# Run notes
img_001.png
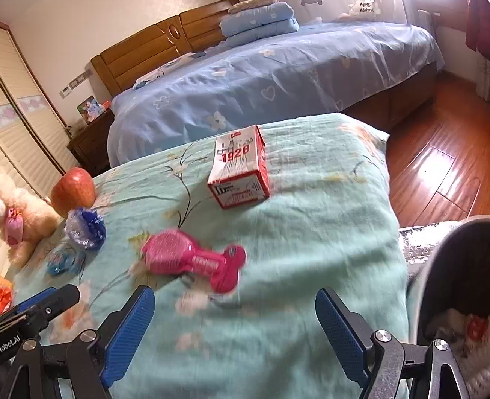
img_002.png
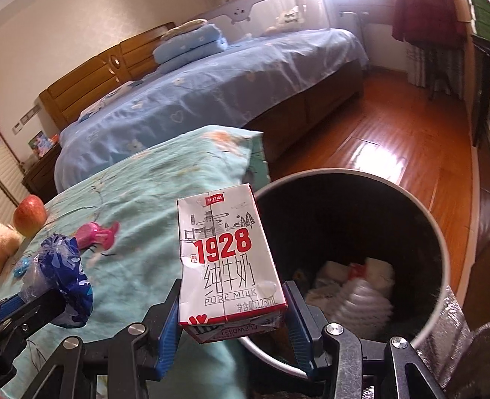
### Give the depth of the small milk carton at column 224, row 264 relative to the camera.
around 10.4 cm

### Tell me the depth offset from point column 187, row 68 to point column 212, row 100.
around -56.5 cm

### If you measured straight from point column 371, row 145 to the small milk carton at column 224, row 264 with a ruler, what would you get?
around 114.2 cm

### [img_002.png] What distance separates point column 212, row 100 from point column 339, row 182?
around 54.6 cm

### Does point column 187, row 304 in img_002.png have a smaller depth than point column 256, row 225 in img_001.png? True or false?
true

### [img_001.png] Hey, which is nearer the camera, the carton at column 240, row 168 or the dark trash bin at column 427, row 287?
the dark trash bin

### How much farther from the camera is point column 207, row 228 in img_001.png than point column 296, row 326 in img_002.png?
11.8 cm

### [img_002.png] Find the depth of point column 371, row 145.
around 100.2 cm

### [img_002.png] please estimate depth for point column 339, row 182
around 23.8 cm

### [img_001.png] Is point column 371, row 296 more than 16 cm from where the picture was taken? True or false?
false

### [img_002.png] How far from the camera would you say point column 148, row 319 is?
around 7.7 cm

